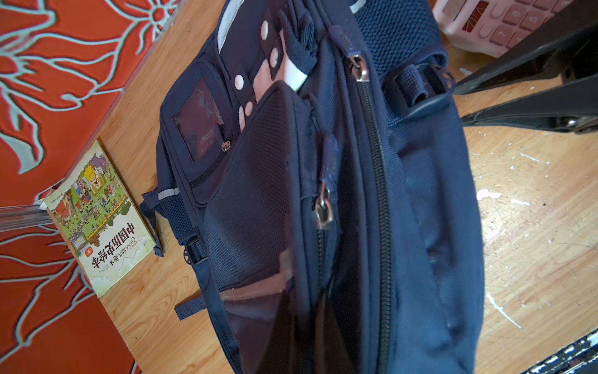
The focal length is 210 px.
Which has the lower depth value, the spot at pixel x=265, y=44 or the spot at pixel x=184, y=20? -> The spot at pixel x=265, y=44.
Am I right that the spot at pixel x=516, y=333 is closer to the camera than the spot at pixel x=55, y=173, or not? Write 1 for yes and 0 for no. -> 1
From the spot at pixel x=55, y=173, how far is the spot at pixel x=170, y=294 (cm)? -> 37 centimetres.
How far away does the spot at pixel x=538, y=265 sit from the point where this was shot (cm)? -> 25 centimetres.
